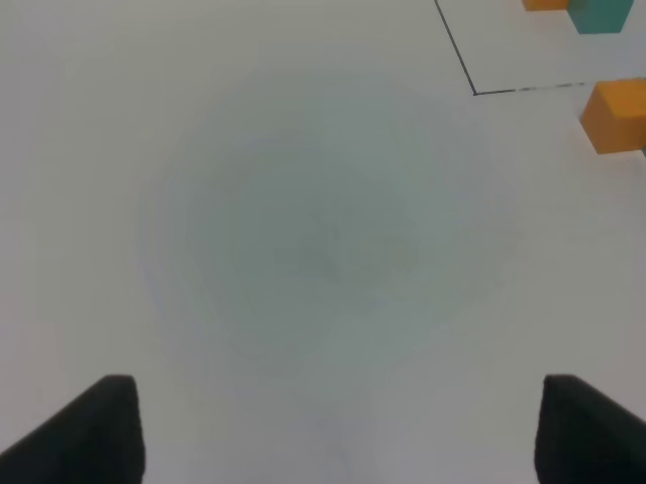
The orange cube near (616, 115) lies at roughly 46 cm from the camera.
The spot at pixel (507, 179) lies at roughly 47 cm from the camera.
The estimated depth of the spot at pixel (622, 359) from the camera is 38 cm.
Judging by eye, the spot at pixel (81, 255) is 43 cm from the camera.
Out of the spot at pixel (612, 35) and the spot at pixel (464, 152), the one further from the camera is the spot at pixel (612, 35).
The vector from the spot at pixel (612, 35) to the orange cube near (616, 115) has a length of 16 cm.
